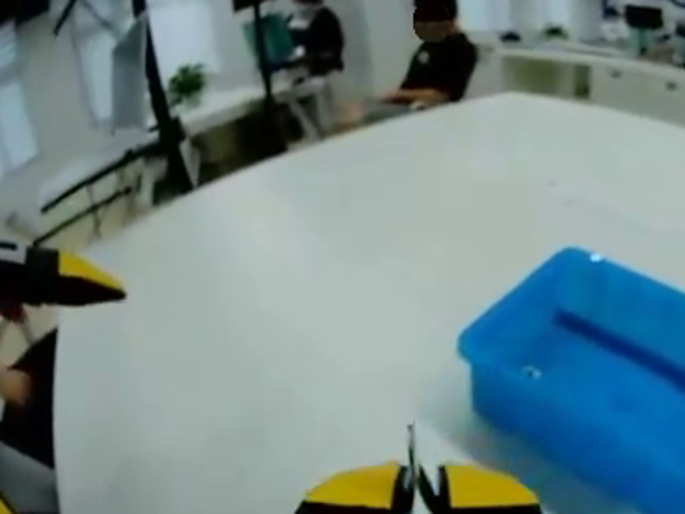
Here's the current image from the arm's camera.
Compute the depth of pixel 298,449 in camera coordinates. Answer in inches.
Roughly 8.4 inches from the viewpoint.
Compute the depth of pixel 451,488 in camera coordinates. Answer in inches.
Roughly 3.0 inches from the viewpoint.
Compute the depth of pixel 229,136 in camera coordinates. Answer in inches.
Roughly 96.1 inches from the viewpoint.
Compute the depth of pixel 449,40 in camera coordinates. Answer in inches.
Roughly 64.6 inches from the viewpoint.
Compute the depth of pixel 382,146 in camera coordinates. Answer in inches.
Roughly 26.5 inches from the viewpoint.
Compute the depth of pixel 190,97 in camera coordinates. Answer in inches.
Roughly 108.1 inches from the viewpoint.
